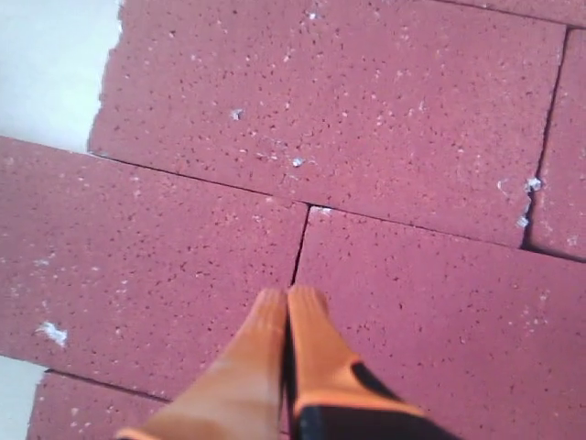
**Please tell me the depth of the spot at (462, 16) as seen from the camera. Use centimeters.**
24 cm.

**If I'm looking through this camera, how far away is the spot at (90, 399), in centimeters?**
25 cm.

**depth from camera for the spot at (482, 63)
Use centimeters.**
24 cm.

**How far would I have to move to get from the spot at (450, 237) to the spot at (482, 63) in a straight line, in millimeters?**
93 mm.

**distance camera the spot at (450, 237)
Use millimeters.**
236 mm.

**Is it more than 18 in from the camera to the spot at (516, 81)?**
No.

